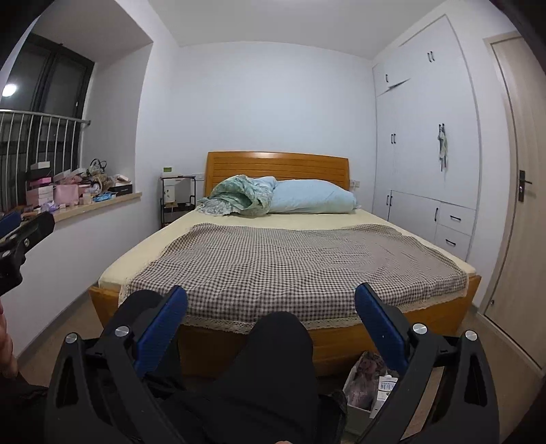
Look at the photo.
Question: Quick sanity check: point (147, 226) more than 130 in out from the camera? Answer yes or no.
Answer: no

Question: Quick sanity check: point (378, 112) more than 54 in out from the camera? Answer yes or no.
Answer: yes

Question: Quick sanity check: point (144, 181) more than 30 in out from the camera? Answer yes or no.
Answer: yes

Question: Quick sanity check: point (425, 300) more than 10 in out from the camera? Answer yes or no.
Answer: yes

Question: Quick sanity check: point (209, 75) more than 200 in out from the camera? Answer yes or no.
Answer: no

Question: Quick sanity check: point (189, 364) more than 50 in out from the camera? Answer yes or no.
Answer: no

